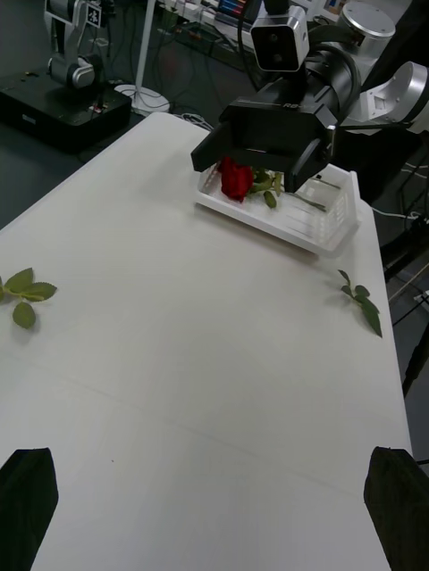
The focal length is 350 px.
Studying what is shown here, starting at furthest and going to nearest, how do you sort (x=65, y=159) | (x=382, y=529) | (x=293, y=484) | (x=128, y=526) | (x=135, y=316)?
(x=65, y=159), (x=135, y=316), (x=293, y=484), (x=128, y=526), (x=382, y=529)

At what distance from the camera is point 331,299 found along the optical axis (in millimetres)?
705

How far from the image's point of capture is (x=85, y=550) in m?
0.33

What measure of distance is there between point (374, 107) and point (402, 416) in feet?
1.57

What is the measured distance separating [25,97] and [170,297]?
2097mm

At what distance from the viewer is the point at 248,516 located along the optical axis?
39.8 centimetres

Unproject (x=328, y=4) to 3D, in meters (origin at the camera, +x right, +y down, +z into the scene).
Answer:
(1.378, -3.355, 4.125)

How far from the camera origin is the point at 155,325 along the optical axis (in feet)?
1.75

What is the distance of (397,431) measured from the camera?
54.1cm

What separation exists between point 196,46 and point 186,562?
497.8 cm

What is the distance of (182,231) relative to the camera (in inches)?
27.69

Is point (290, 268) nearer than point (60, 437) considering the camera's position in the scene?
No

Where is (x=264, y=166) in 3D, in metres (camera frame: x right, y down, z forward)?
(0.056, -0.128, 0.373)

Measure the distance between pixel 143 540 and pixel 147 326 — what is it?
266 millimetres

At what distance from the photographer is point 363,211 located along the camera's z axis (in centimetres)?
102.3

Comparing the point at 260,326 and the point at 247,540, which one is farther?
the point at 260,326

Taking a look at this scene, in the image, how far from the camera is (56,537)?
33.4cm
